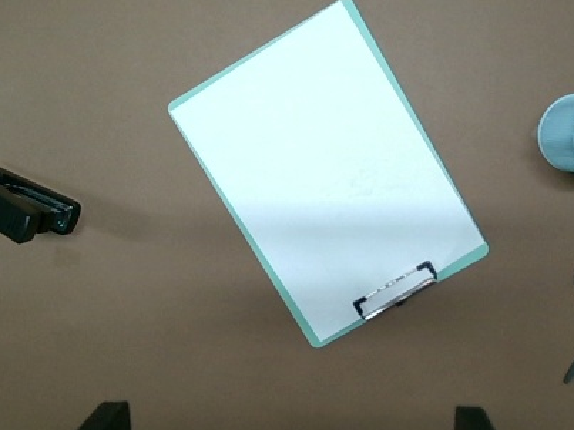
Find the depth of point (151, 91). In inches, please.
23.3 in, roughly.
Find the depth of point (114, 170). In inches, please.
23.9 in, roughly.
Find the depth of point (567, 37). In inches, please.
21.3 in, roughly.
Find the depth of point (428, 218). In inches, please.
22.8 in, roughly.
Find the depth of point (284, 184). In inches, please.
23.2 in, roughly.
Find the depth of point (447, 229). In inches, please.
22.7 in, roughly.
